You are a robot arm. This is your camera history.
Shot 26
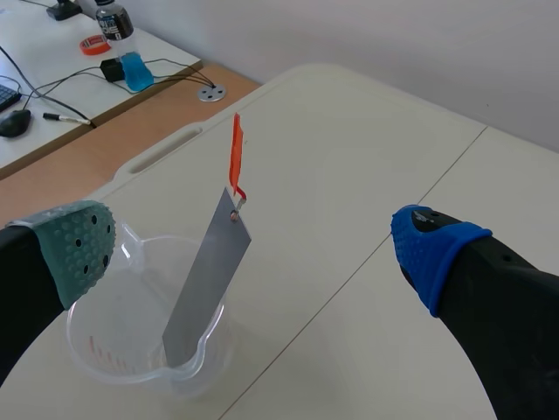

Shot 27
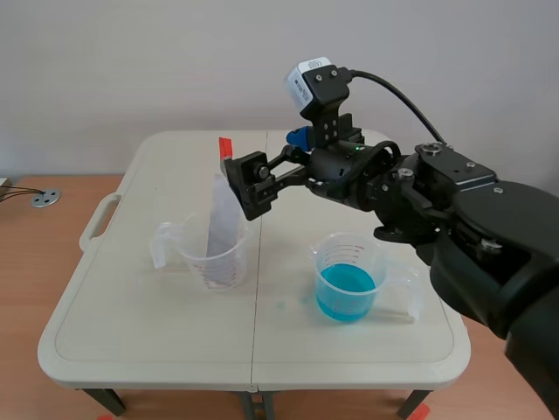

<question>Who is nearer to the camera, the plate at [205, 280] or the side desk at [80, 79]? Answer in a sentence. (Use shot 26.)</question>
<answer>Pretty sure it's the plate.</answer>
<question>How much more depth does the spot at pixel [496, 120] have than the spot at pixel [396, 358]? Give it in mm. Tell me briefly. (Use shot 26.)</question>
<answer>Roughly 276 mm farther from the camera.</answer>
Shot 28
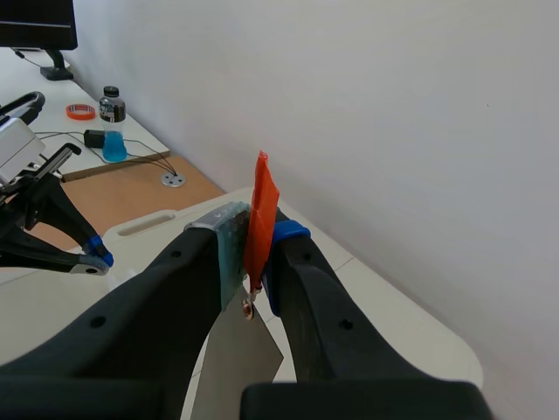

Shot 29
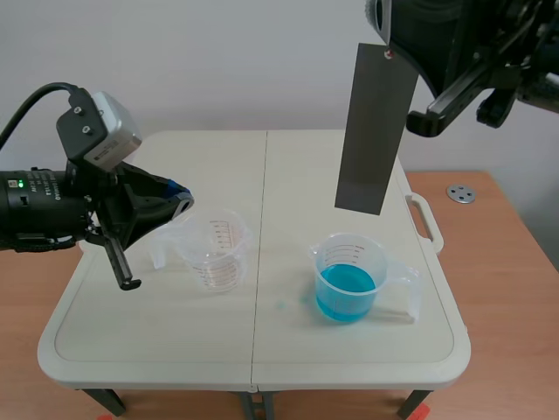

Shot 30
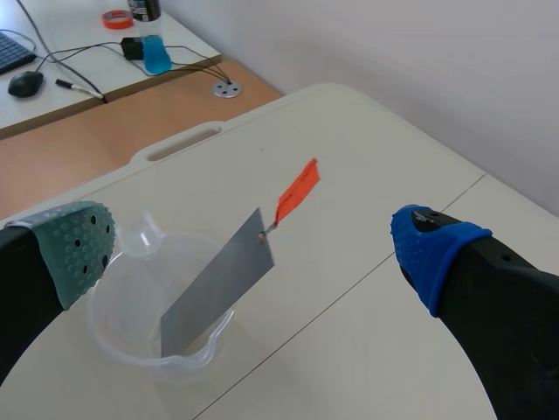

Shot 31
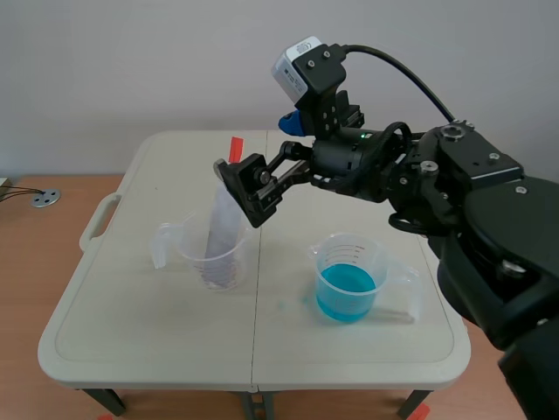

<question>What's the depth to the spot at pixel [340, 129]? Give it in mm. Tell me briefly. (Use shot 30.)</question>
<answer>Roughly 474 mm from the viewpoint.</answer>
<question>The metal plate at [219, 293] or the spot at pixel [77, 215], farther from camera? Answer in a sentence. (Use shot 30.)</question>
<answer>My answer is the metal plate at [219, 293].</answer>
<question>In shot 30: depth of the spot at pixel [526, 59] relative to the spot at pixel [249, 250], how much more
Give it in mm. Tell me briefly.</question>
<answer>248 mm more distance.</answer>
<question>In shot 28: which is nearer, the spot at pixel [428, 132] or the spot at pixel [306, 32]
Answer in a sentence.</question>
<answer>The closer one is the spot at pixel [428, 132].</answer>
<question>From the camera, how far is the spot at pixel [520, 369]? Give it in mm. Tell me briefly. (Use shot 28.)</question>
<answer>Somewhere near 659 mm.</answer>
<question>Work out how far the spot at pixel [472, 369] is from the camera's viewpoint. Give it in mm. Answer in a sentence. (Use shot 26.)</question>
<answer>Its depth is about 249 mm.</answer>
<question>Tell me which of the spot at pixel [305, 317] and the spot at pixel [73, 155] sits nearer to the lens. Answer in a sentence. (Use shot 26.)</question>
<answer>The nearer one is the spot at pixel [305, 317].</answer>
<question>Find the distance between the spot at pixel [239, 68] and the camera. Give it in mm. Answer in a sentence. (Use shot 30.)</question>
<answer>It's 960 mm away.</answer>
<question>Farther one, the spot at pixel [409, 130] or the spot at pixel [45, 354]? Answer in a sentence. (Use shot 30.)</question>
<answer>That would be the spot at pixel [409, 130].</answer>
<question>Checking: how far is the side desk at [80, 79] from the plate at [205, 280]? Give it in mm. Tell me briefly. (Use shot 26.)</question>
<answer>1001 mm or so.</answer>
